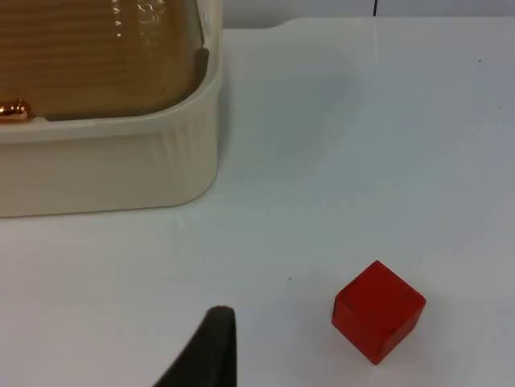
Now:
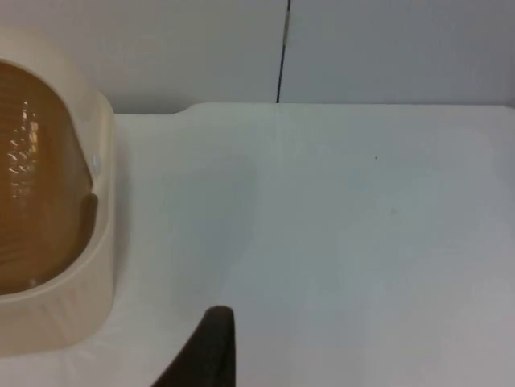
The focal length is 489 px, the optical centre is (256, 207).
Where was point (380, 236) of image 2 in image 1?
[482, 129]
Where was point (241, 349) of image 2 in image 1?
[335, 215]
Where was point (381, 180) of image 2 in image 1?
[484, 81]
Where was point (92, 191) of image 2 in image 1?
[204, 46]
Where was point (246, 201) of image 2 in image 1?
[342, 98]
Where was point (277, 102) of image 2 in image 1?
[374, 15]
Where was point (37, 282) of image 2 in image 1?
[157, 108]
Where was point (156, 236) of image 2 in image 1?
[254, 124]
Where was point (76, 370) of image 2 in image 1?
[181, 222]
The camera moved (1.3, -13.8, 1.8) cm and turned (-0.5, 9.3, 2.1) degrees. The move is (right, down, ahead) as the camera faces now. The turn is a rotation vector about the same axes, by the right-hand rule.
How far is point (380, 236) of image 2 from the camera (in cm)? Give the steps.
In image 1: (482, 129)
Lens distortion: small
Without the rotation = (482, 129) rotated by (0.5, -9.3, -2.1) degrees = (389, 123)
Disparity in y = 123 - 236 = -113 px
Pixels from centre = 123 - 207 = -84 px
Depth = (focal length * move down - pixels from centre * move ahead) / disparity = (489 * (-13.8) - (-84) * 1.8) / (-113) = (-6748.2 - (-151.2)) / (-113) = -6597 / (-113) = 58.4 cm
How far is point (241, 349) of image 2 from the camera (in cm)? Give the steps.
In image 1: (335, 215)
Lens distortion: small
Without the rotation = (335, 215) rotated by (0.5, -9.3, -2.1) degrees = (255, 209)
Disparity in y = 209 - 349 = -140 px
Pixels from centre = 209 - 207 = 2 px
Depth = (focal length * move down - pixels from centre * move ahead) / disparity = (489 * (-13.8) - 2 * 1.8) / (-140) = (-6748.2 - 3.6) / (-140) = -6751.8 / (-140) = 48.2 cm
